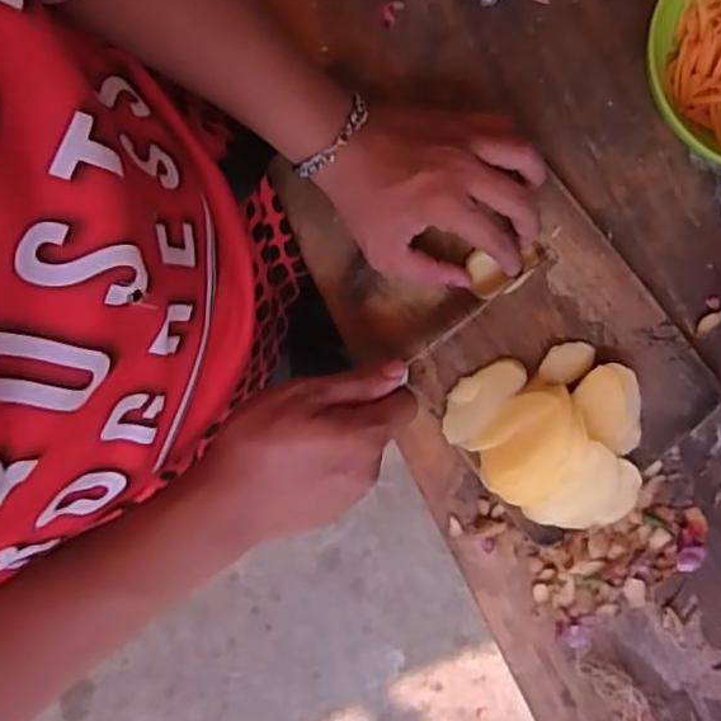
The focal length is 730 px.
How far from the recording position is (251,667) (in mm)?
1444

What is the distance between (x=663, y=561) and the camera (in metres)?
0.506

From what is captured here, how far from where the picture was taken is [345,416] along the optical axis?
17.83 inches

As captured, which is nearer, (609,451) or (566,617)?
(609,451)

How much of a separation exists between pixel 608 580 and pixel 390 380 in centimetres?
20.7

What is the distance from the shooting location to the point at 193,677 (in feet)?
4.788

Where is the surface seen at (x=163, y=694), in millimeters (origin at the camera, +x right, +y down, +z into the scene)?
(-308, 537, 1466)

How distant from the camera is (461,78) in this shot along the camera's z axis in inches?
18.93

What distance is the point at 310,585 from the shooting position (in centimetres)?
141.2

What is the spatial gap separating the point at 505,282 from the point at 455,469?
5.34 inches

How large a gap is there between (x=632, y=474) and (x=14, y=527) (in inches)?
13.72

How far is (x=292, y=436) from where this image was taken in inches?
17.23

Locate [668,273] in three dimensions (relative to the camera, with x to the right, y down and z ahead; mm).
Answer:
(217, -60, 481)

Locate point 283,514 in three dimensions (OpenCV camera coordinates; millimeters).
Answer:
(-36, 78, 440)

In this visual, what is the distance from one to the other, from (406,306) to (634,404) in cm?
16.3

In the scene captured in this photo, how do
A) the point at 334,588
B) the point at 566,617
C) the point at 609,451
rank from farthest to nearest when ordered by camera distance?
the point at 334,588, the point at 566,617, the point at 609,451

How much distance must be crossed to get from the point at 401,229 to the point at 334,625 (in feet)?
3.606

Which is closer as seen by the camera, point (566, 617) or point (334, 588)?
point (566, 617)

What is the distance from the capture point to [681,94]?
1.438 feet

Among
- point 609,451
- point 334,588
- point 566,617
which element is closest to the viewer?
point 609,451

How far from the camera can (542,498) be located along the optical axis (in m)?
0.491
